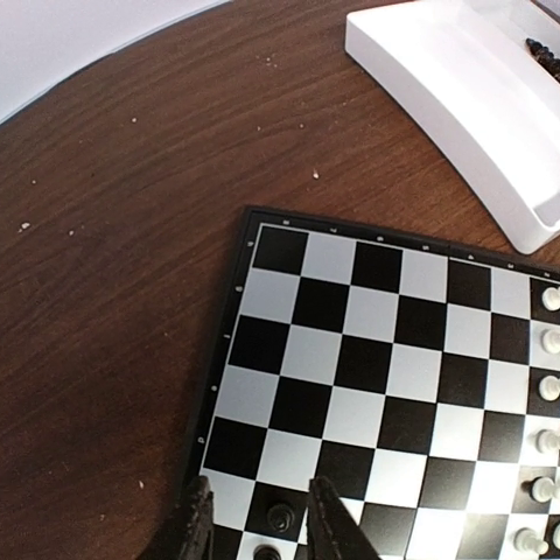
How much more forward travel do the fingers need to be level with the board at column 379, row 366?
Roughly 12.0 cm ahead of the tips.

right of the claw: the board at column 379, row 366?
yes

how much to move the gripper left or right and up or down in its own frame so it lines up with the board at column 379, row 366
It's 7.0 cm to the right and 4.4 cm down.

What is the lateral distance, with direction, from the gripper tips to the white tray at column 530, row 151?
My estimate is 24.0 cm to the right.

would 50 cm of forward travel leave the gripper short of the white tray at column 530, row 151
no

